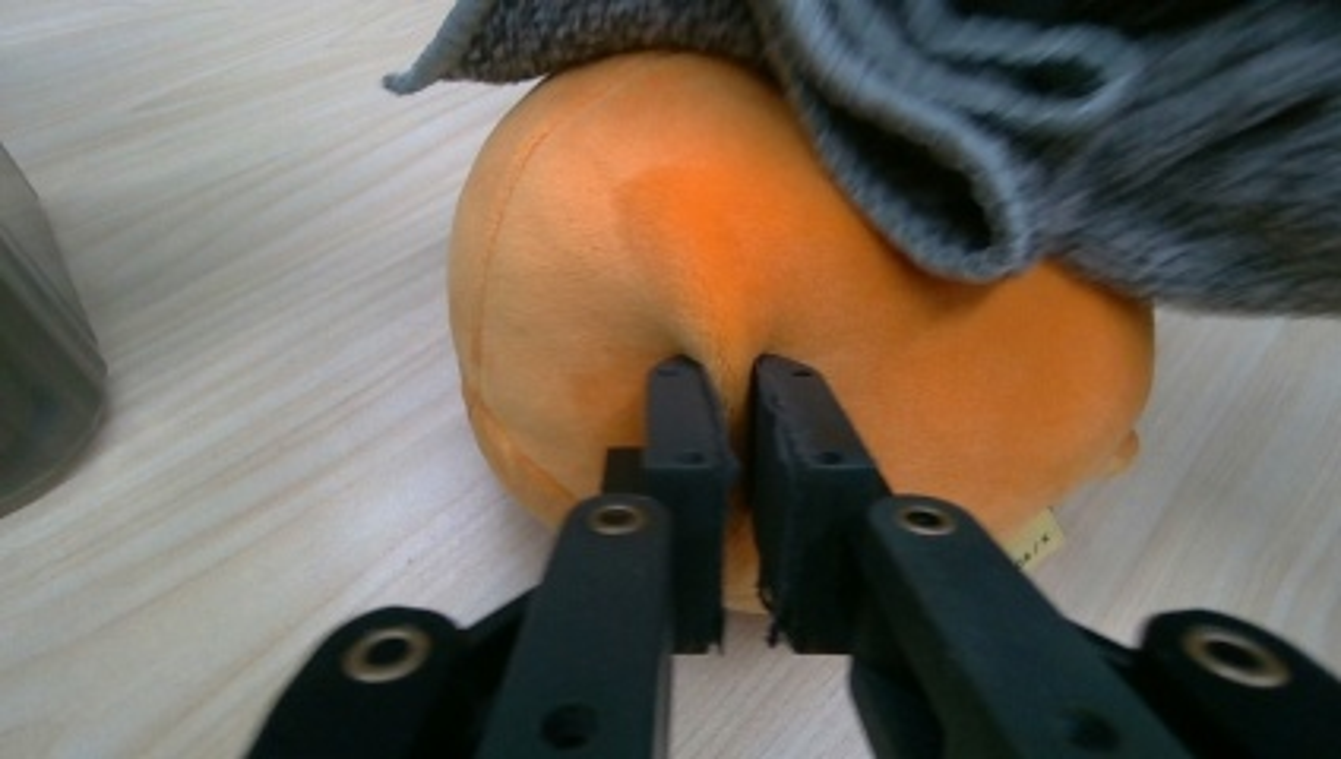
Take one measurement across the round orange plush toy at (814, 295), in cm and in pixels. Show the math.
Physical span ≈ 11.3 cm
Opposite edges: (449, 280), (1145, 309)
Span in pixels = √((1145 − 449)² + (309 − 280)²) = 697 px
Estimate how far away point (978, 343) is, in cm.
10.2
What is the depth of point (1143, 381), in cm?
12.1
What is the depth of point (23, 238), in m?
0.168
